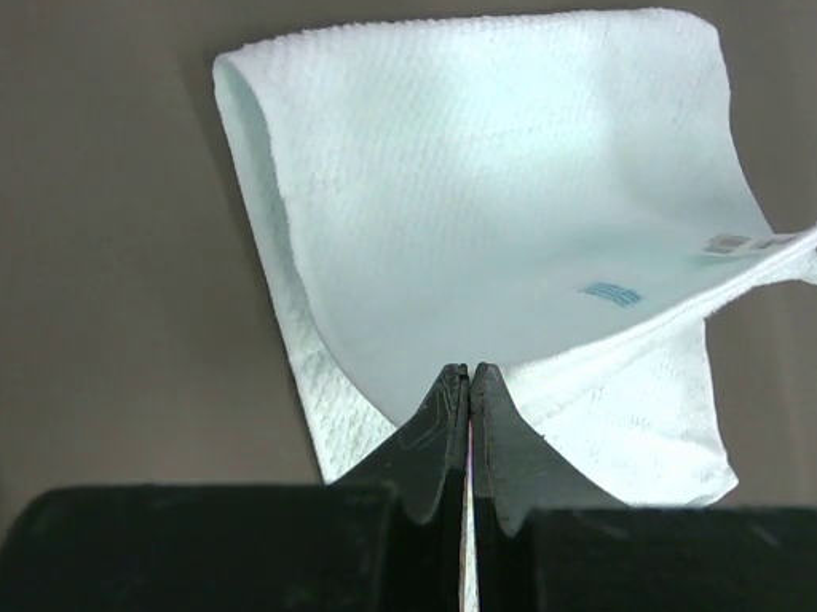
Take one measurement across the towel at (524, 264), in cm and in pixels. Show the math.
Actual size ≈ 21.3 cm
Opposite edges: (267, 279), (815, 248)
Size in the image = √((815 - 267)² + (279 - 248)²) = 549 px
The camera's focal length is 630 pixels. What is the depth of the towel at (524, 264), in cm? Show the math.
Distance from the camera = focal length · actual size / size in the image = 630 · 21.3 / 549 = 24.4 cm
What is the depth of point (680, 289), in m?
0.218
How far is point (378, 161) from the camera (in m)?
0.231
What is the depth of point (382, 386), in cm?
20.1
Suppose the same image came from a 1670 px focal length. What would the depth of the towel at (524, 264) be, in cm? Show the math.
Distance from the camera = focal length · actual size / size in the image = 1670 · 21.3 / 549 = 64.8 cm
